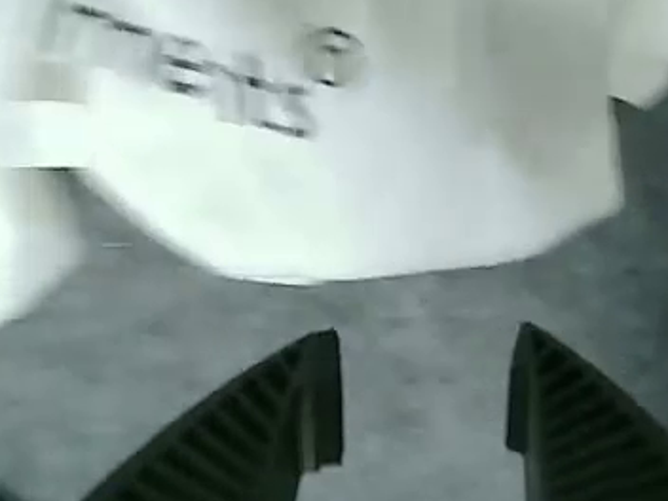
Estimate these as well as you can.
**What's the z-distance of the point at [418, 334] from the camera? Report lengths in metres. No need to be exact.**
Around 0.22 metres.

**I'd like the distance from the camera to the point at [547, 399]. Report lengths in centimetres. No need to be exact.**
Around 11 centimetres.

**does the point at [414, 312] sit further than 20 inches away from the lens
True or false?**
False.

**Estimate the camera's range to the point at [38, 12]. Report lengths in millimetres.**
Around 196 millimetres.

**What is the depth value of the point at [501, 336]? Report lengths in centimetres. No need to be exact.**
Around 22 centimetres.

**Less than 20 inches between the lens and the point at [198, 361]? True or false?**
True.

